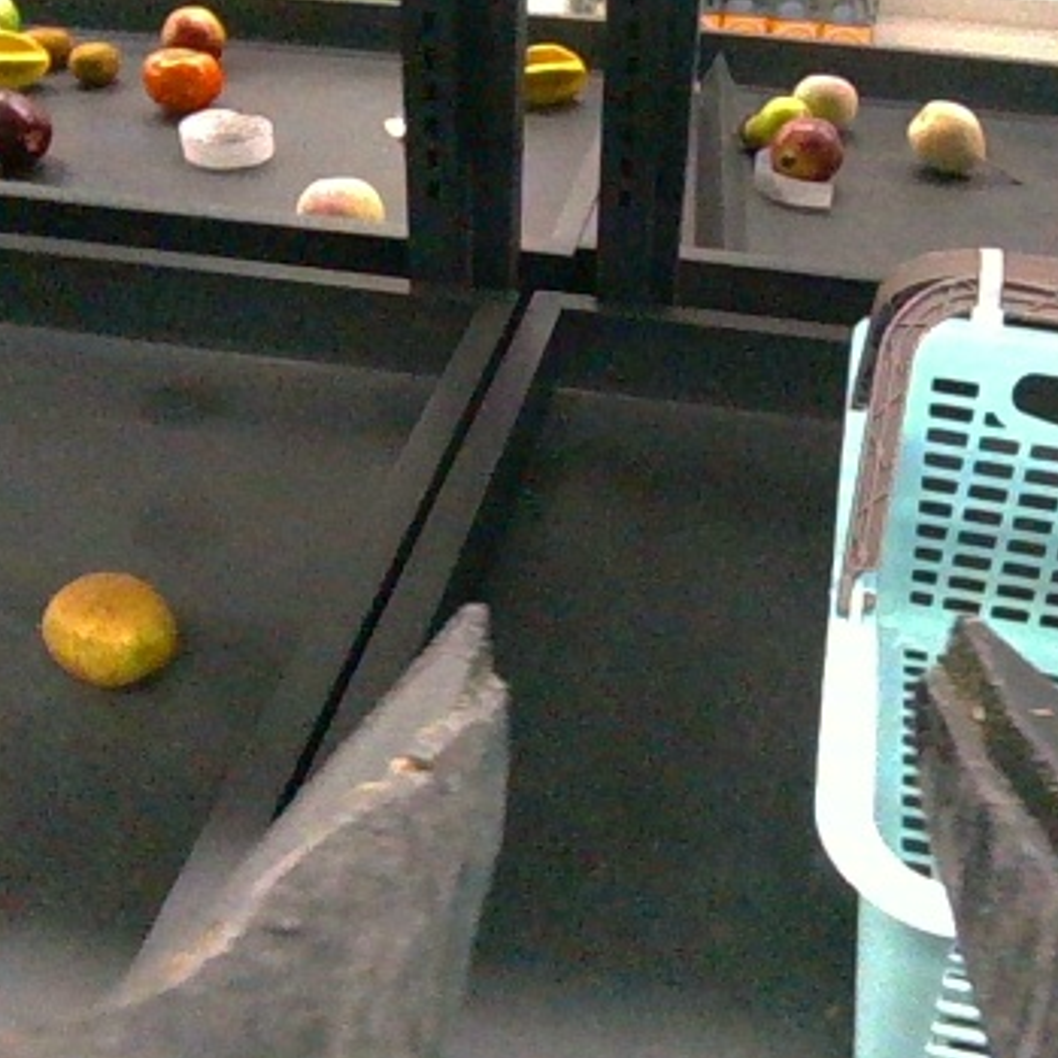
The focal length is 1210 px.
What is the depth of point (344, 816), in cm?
7.4
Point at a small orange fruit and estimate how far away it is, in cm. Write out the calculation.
Location: (113, 629)
Edges: (66, 586), (154, 674)
Span in the image = sqrt((154 - 66)^2 + (674 - 586)^2) = 124 px
True span ≈ 7.3 cm
Distance = focal length * true span / span in the image = 1210 * 7.3 / 124 = 71.2 cm
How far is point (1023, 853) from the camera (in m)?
0.079
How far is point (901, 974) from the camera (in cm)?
38.9
